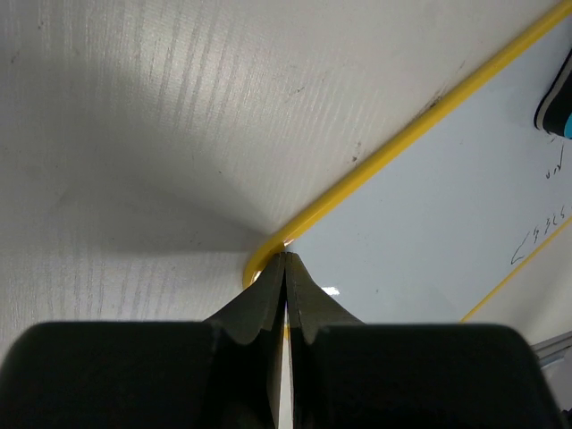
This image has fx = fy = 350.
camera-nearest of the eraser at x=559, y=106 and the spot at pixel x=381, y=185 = spot at pixel x=381, y=185
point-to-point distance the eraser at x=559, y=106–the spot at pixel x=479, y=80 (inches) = 2.6
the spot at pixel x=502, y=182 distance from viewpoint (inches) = 8.6
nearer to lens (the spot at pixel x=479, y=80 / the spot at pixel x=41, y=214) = spot at pixel x=41, y=214
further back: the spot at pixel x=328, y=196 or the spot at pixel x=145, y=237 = spot at pixel x=328, y=196
